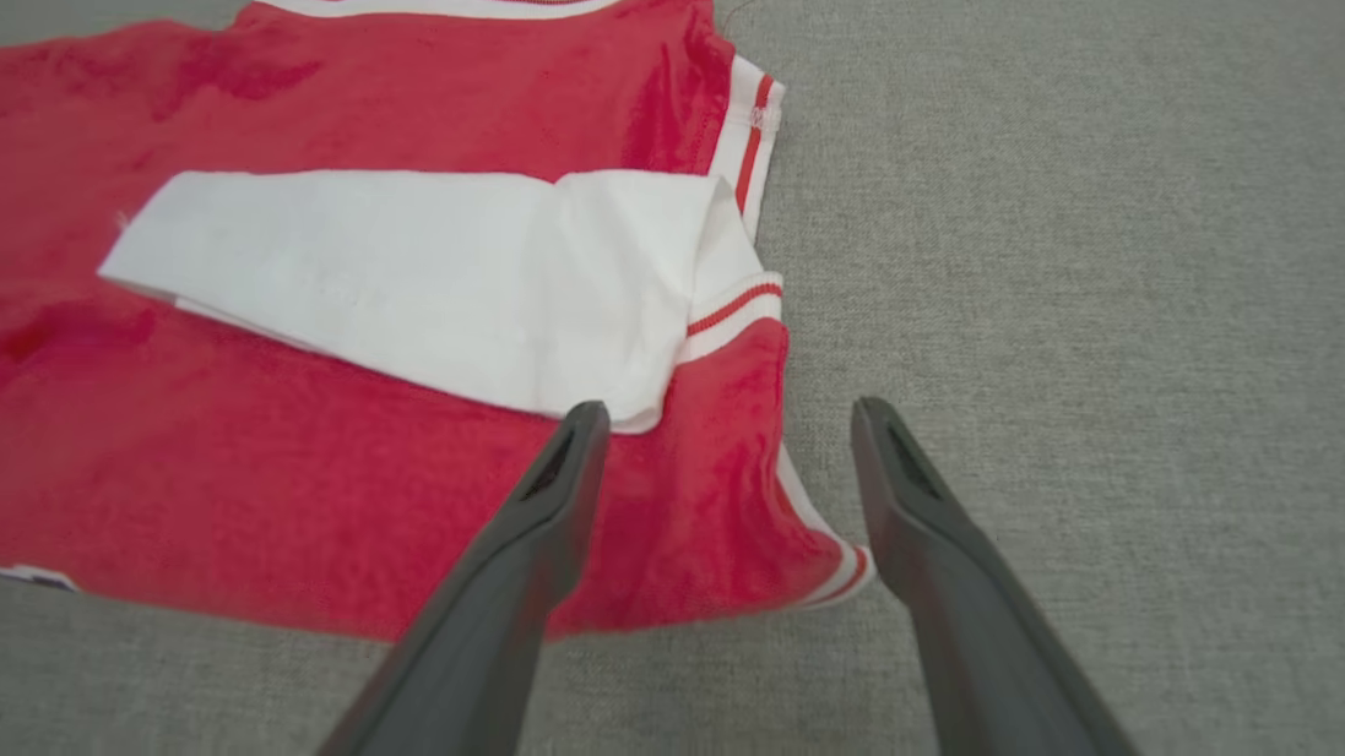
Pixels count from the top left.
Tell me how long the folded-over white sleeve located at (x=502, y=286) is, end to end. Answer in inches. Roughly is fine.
Measured along its longest side, the folded-over white sleeve located at (x=502, y=286) is about 5 in.
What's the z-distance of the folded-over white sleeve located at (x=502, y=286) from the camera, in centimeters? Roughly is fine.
From the lens, the folded-over white sleeve located at (x=502, y=286) is about 14 cm away.
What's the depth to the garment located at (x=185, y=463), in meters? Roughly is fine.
The camera is separated from the garment located at (x=185, y=463) by 0.13 m.
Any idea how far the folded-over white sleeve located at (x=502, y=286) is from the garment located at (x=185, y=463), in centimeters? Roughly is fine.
The real-world distance between the folded-over white sleeve located at (x=502, y=286) and the garment located at (x=185, y=463) is approximately 8 cm.
